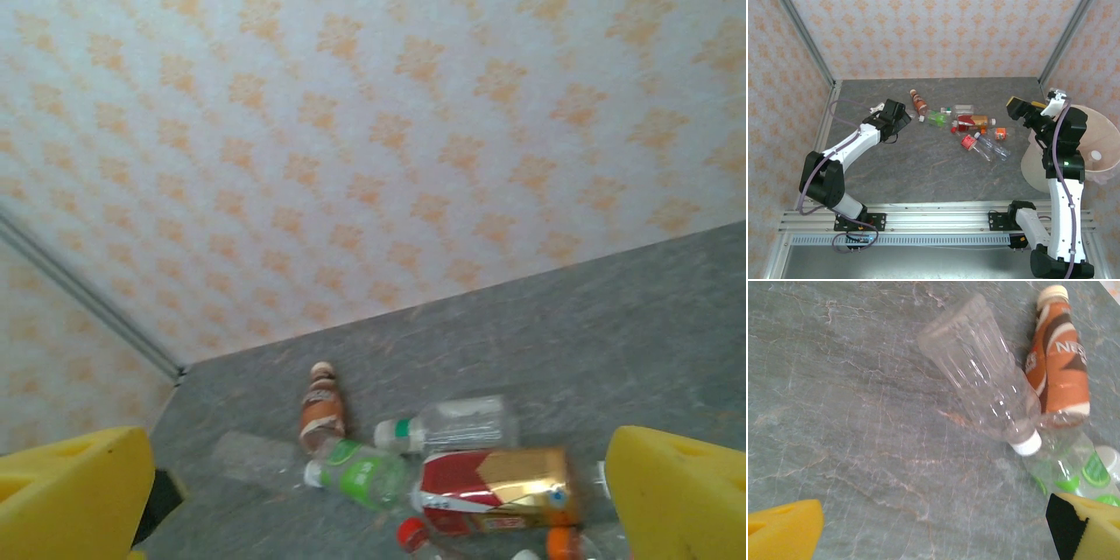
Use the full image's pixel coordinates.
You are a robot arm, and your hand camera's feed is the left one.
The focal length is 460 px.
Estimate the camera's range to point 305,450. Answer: 59.1 cm
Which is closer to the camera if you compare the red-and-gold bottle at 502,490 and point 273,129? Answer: the red-and-gold bottle at 502,490
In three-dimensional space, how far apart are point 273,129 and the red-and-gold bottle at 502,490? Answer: 50.4 cm
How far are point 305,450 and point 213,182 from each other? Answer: 41.0 cm
